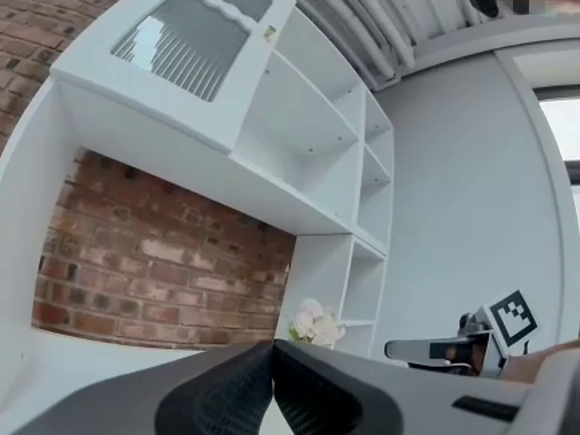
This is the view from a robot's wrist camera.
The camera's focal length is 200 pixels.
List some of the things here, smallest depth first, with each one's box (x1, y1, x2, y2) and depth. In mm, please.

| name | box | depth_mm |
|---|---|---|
| white flower | [312, 312, 346, 347] | 424 |
| white flower | [292, 311, 315, 339] | 434 |
| white flower | [300, 298, 324, 320] | 472 |

